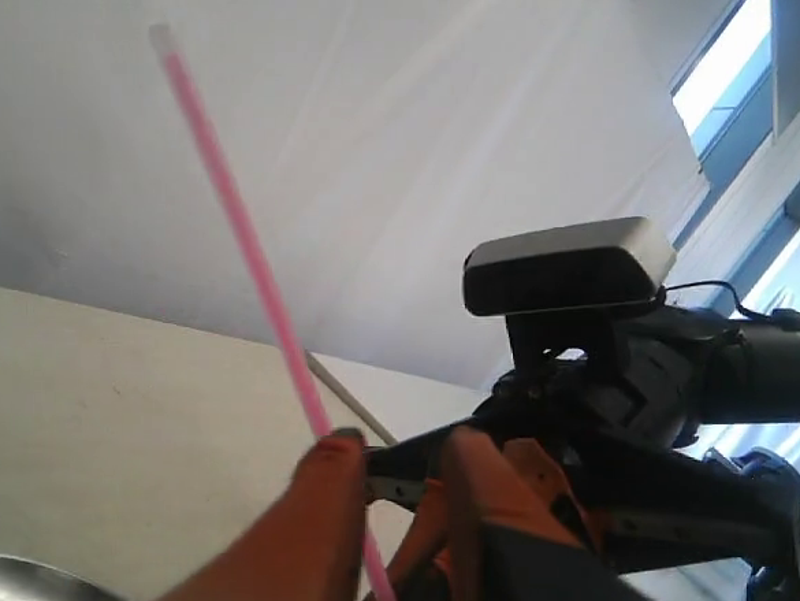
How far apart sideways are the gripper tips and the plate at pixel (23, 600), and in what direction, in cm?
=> 22.6 to the left
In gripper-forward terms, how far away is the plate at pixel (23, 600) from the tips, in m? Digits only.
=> 0.212
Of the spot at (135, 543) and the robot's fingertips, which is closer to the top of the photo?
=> the robot's fingertips
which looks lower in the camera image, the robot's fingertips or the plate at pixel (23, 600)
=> the plate at pixel (23, 600)
